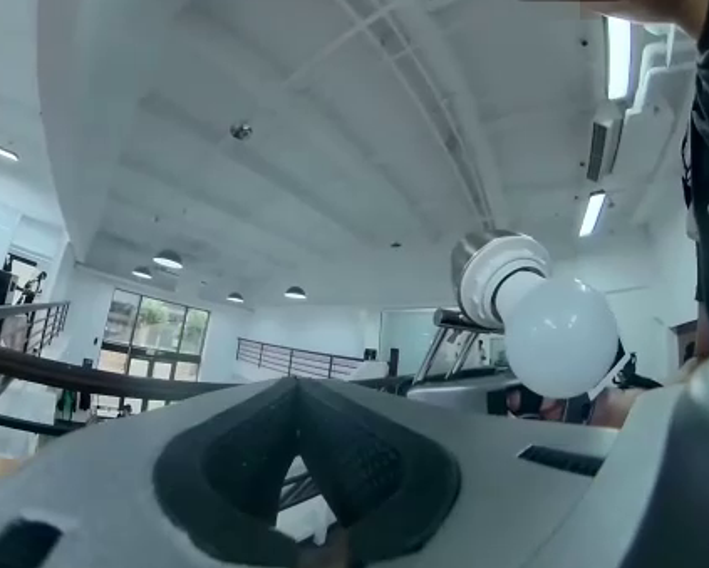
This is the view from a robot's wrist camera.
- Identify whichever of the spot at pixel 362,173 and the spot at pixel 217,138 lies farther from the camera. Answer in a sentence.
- The spot at pixel 362,173 lies farther out.
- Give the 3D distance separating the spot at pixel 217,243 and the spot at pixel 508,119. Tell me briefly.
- 6.45m
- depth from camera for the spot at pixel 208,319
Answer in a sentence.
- That's 7.25m.
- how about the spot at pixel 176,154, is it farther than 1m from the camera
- yes
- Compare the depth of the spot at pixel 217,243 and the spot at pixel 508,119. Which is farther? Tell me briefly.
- the spot at pixel 217,243
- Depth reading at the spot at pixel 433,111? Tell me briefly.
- Roughly 2.30m from the viewpoint.
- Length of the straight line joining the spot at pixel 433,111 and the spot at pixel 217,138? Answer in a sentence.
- I get 2.81m.
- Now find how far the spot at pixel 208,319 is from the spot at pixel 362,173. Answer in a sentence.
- They're about 6.66m apart.
